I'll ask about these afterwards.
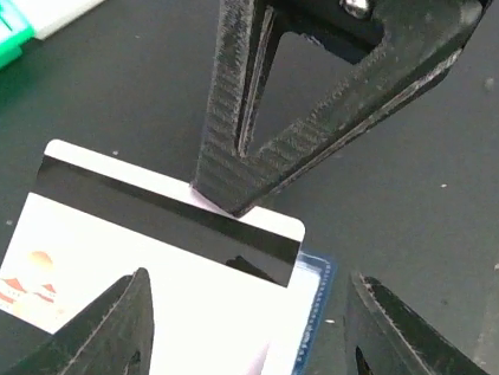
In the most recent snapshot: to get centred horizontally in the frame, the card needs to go right.
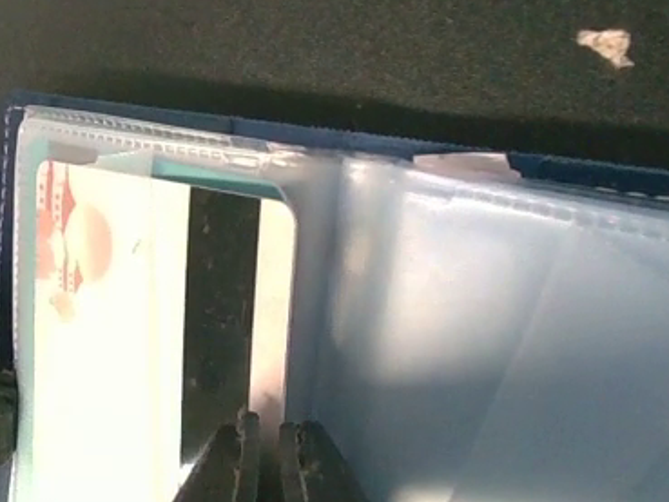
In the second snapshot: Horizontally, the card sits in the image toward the left.
